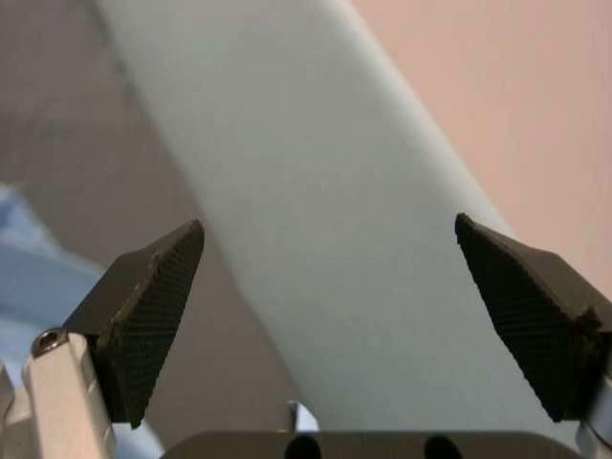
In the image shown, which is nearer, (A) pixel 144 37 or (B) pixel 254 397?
(B) pixel 254 397

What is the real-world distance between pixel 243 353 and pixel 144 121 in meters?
0.374

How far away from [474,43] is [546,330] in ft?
1.829

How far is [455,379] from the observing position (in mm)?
443

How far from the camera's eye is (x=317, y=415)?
1.716 feet

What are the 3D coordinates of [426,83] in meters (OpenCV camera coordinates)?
(0.222, -0.198, 0.554)

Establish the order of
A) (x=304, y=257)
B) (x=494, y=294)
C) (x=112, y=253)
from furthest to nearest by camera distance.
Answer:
1. (x=304, y=257)
2. (x=112, y=253)
3. (x=494, y=294)

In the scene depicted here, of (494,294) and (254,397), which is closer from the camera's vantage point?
(494,294)

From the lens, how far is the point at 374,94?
48.8cm

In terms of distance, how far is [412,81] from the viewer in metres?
0.563

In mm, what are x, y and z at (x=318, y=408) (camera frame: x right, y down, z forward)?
(27, 226, 521)

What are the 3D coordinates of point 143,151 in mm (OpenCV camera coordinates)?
(-269, -100, 521)

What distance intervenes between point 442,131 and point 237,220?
15.17 inches

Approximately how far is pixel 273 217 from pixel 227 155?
126 mm

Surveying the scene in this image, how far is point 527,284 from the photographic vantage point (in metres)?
0.084

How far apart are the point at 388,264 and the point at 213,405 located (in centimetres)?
28.6

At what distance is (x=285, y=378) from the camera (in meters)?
0.512

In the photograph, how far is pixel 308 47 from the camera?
514 millimetres

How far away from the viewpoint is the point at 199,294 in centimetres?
45.2

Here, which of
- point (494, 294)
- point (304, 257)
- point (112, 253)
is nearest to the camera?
point (494, 294)

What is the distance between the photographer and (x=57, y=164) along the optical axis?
358 millimetres

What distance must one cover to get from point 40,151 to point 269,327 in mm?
364
